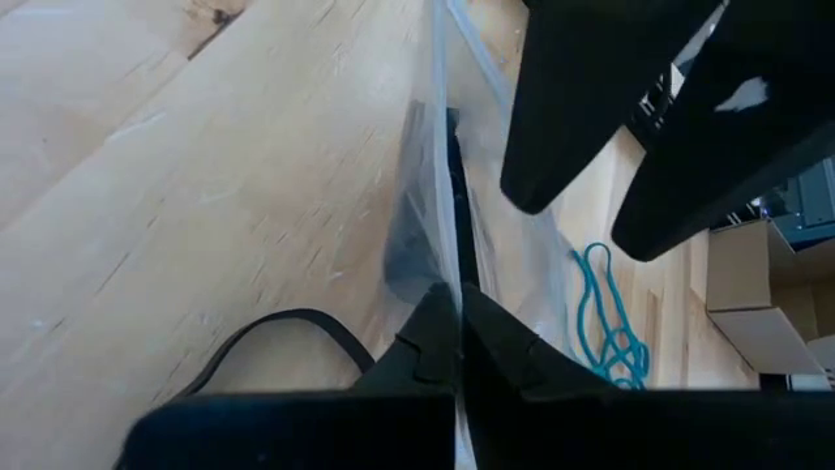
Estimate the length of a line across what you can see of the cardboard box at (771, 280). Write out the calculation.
True span ≈ 14.4 cm
Opposite edges: (771, 222), (771, 372)
Apparent span = 372 - 222 = 150 px
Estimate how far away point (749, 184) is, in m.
0.087
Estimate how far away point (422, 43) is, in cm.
24.7
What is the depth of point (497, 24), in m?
0.300
